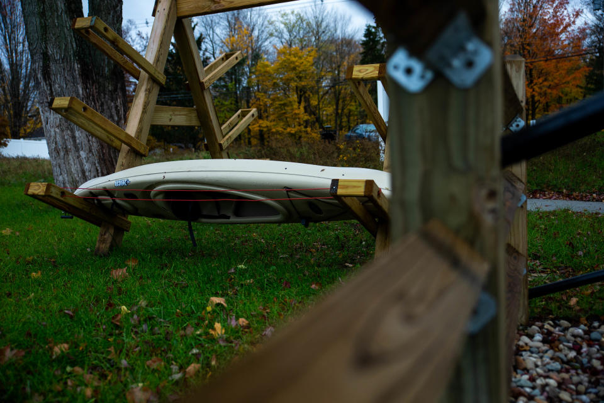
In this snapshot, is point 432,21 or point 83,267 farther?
point 83,267

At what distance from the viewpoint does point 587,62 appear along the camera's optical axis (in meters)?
20.0

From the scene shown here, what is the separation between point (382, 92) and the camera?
35.0ft

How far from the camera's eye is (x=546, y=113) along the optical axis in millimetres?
19172

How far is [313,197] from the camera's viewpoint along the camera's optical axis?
2.99 metres

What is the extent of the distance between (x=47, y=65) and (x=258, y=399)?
25.0 feet

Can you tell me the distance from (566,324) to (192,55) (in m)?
4.04

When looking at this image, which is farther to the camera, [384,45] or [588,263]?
[384,45]

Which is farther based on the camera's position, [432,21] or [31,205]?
[31,205]

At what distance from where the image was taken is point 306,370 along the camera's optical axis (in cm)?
48

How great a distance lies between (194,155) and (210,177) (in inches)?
488

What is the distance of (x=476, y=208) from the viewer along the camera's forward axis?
669 millimetres

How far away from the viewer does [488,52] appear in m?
0.63

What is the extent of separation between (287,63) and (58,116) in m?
16.2

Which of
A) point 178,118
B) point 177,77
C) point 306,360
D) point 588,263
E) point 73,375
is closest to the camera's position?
point 306,360

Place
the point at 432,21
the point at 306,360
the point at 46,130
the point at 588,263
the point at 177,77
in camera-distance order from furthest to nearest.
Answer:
the point at 177,77, the point at 46,130, the point at 588,263, the point at 432,21, the point at 306,360

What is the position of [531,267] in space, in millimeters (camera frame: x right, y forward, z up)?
(1875, 3311, -543)

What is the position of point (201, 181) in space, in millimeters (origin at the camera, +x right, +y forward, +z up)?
(-789, 3184, 161)

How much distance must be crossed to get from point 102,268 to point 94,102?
13.6 ft

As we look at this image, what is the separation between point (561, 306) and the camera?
244 cm

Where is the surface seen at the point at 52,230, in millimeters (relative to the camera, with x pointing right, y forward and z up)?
(-3367, 5465, -395)

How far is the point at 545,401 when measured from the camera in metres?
1.61

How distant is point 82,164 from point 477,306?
288 inches
